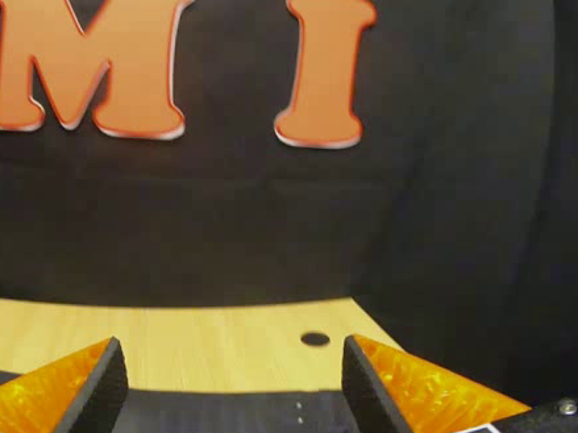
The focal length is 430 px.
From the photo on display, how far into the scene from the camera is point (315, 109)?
25.46 inches

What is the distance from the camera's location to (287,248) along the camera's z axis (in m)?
0.74

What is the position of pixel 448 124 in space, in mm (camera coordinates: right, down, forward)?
(306, -185, 738)

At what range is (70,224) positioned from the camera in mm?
623

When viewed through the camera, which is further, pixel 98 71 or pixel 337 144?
pixel 337 144

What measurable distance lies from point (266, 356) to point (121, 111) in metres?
0.50

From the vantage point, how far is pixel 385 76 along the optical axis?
0.67m

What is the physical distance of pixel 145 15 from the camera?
0.51 meters

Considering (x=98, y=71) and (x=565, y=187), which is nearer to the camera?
(x=98, y=71)

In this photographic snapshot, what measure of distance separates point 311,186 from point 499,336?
0.70 m

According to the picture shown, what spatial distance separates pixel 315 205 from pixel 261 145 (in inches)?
6.11

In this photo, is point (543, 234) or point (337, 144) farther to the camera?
point (543, 234)

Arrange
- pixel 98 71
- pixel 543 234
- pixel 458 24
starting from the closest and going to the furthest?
pixel 98 71 < pixel 458 24 < pixel 543 234

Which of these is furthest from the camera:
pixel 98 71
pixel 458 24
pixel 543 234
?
pixel 543 234

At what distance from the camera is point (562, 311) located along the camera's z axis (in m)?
0.81

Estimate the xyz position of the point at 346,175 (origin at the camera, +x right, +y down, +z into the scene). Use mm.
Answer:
(100, -77, 711)

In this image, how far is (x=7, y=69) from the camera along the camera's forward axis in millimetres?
492

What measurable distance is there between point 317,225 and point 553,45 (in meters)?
0.70

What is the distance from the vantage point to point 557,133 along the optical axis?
0.80 meters

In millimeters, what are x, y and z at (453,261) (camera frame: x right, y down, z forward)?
(355, 117, 857)

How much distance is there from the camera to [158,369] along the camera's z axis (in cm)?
59.4

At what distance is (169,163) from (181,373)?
371 mm

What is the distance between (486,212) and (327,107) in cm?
45.1
